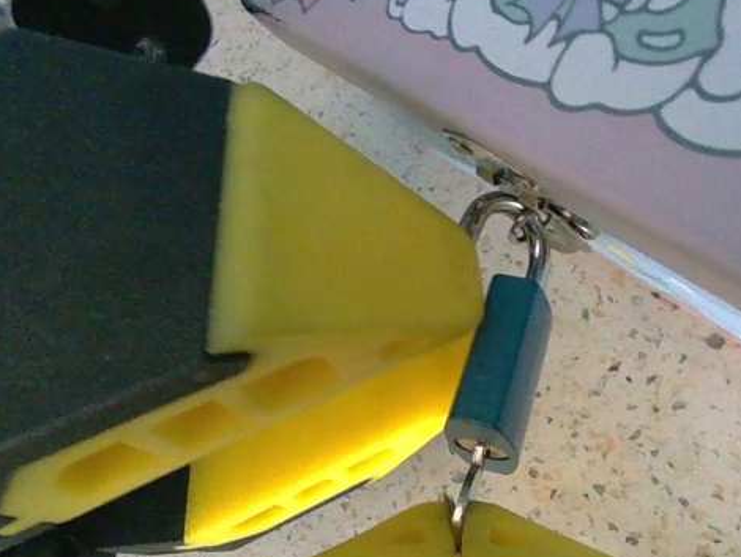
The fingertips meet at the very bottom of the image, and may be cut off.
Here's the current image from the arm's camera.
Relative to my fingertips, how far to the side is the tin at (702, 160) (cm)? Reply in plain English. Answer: With respect to the gripper tips, the lateral displacement of the tin at (702, 160) is 2.7 centimetres to the right.
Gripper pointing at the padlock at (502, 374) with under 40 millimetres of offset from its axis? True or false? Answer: True.
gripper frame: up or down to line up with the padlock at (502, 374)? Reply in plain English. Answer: In the gripper's own frame, pointing straight at the padlock at (502, 374) requires the gripper to move up.
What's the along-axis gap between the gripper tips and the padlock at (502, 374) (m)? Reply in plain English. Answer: The approach-axis offset between the TCP and the padlock at (502, 374) is 0.006 metres.
